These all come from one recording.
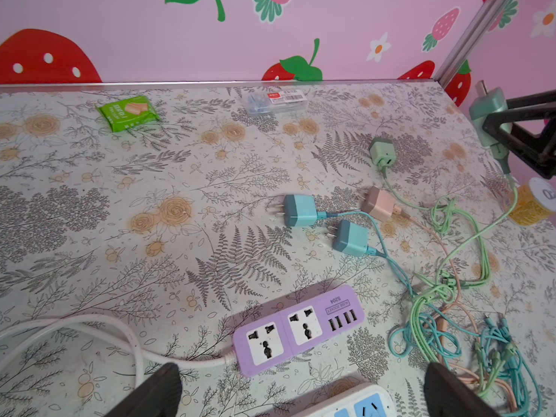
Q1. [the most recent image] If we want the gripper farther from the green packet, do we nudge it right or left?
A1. right

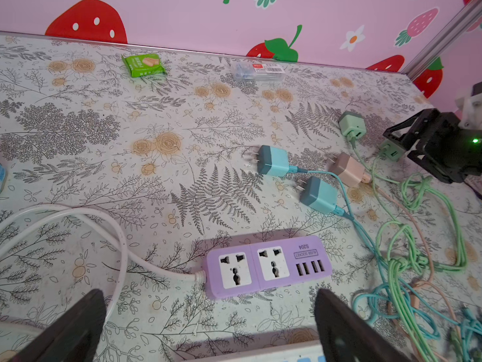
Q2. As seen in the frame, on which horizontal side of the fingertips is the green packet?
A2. left

